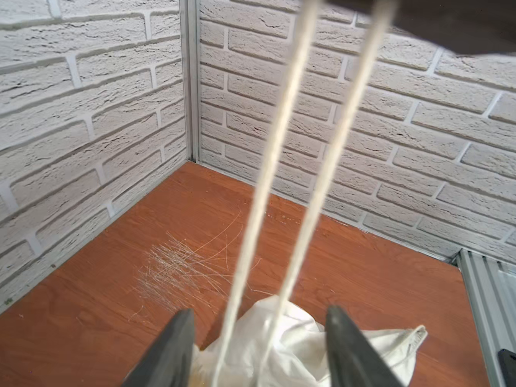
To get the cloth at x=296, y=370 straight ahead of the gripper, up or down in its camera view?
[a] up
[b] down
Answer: [b]
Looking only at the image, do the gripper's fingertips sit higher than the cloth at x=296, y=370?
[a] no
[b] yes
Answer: [b]
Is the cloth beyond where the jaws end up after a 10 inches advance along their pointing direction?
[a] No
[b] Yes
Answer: [a]
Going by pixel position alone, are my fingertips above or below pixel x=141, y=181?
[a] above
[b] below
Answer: [b]
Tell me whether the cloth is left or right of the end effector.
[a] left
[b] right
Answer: [b]
